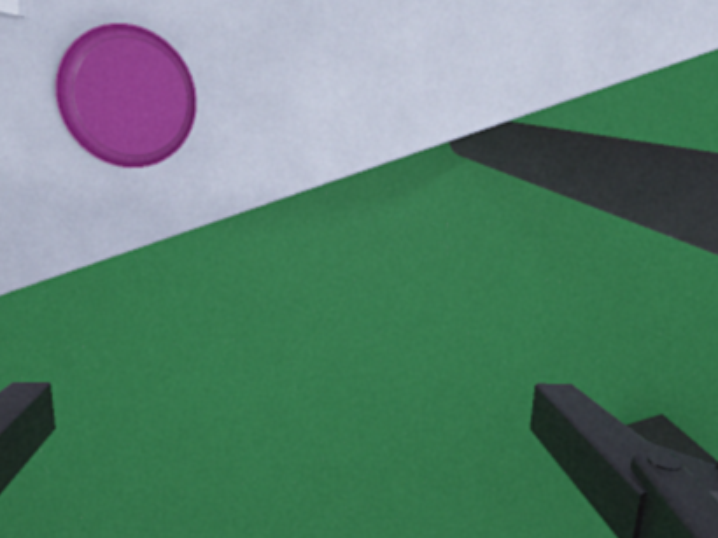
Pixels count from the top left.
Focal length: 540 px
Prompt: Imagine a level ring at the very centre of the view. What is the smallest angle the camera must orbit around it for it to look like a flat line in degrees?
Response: 69

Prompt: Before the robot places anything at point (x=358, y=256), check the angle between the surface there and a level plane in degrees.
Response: 0

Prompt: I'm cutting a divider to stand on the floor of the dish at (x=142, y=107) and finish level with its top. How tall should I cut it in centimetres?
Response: 1

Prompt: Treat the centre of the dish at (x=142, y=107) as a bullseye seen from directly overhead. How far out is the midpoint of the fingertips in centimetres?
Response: 12

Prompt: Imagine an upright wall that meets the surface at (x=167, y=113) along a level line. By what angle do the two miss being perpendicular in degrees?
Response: 0

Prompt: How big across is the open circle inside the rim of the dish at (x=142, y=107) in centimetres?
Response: 9

